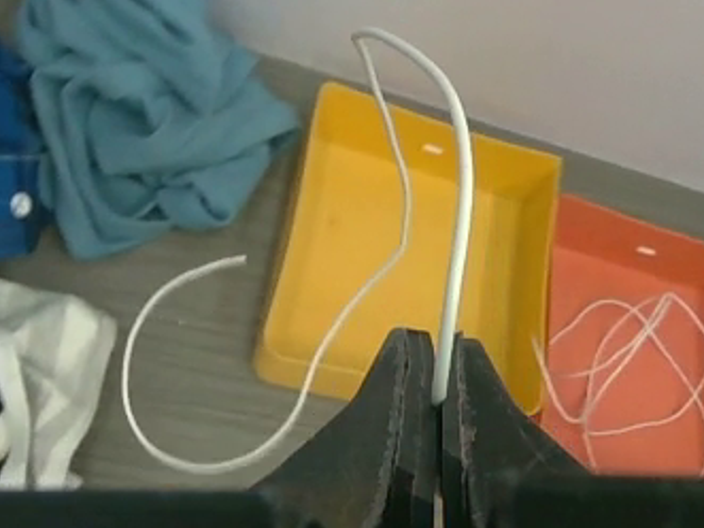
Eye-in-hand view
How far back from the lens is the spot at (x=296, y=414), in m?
0.54 meters
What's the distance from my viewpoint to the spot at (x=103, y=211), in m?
0.53 meters
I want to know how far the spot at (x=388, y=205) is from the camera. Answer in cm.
62 centimeters
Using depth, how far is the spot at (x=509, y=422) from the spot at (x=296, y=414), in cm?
46 centimeters
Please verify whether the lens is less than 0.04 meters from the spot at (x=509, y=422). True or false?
False
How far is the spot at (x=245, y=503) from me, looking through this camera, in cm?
3 centimeters
